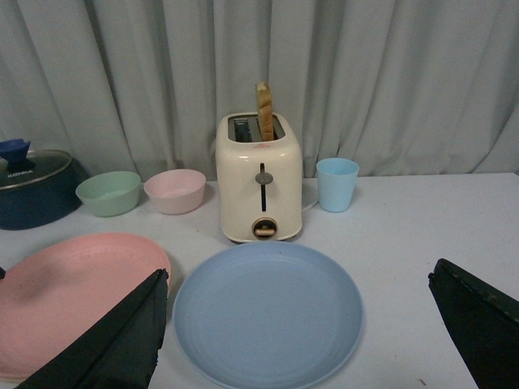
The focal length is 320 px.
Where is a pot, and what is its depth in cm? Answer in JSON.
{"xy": [32, 198], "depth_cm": 55.8}
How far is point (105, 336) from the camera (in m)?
0.07
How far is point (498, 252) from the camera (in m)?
0.50
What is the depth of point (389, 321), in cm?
39.1
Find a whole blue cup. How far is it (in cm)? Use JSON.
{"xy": [336, 183], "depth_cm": 56.4}
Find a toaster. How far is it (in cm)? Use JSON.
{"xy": [259, 186], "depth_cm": 46.4}
